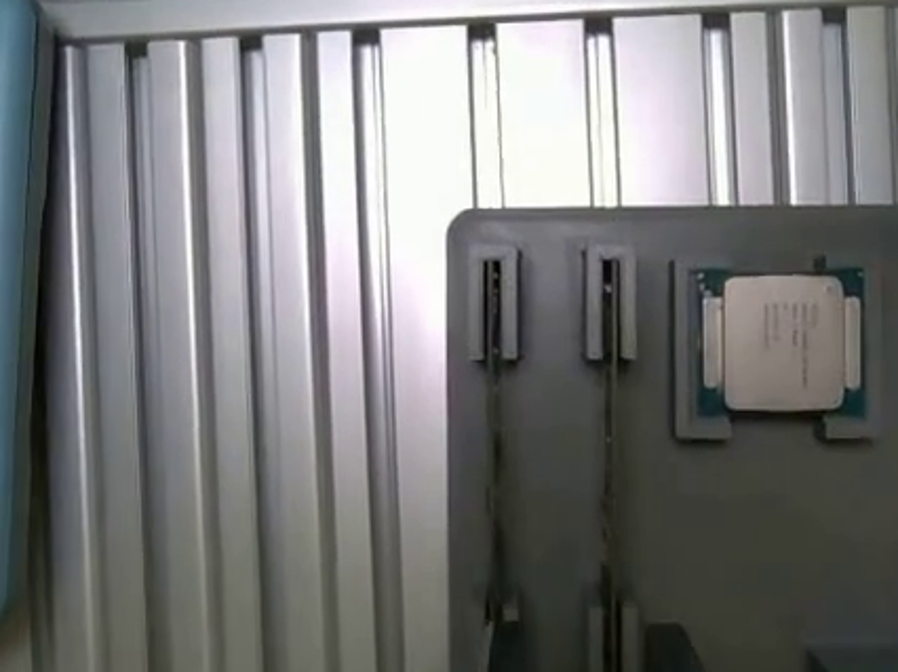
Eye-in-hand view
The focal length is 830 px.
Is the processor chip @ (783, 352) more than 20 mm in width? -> yes
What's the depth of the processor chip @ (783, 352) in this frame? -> 258 mm
